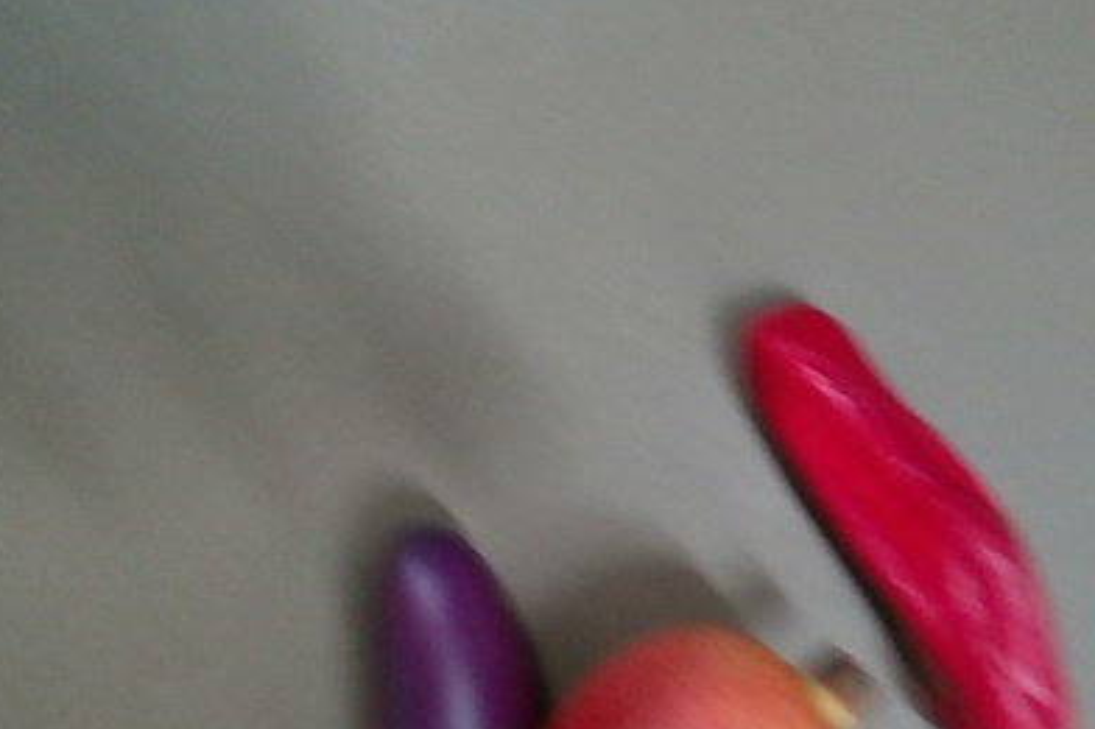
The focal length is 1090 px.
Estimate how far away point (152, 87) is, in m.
0.245
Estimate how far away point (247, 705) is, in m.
0.279
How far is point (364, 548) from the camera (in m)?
0.273
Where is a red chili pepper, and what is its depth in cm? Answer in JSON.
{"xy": [926, 534], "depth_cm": 25.3}
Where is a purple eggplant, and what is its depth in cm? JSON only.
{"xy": [459, 668], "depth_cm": 24.4}
